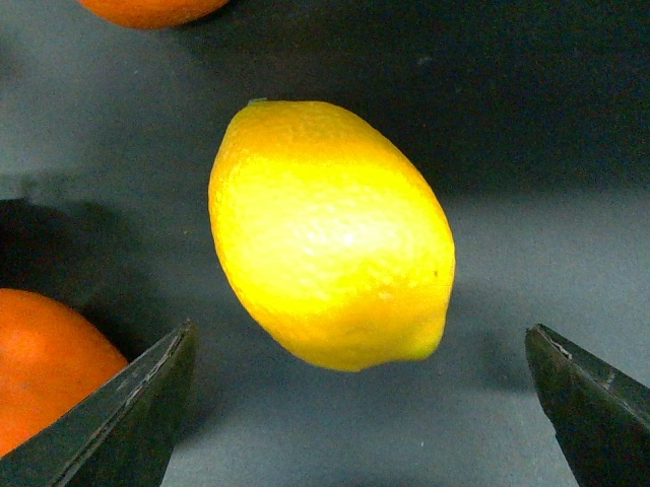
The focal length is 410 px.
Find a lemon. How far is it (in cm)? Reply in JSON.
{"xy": [330, 233], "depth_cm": 9.1}
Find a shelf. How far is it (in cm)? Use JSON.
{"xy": [528, 152], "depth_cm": 13.7}
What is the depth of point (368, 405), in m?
0.14
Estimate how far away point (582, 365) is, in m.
0.08
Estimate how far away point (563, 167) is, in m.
0.13
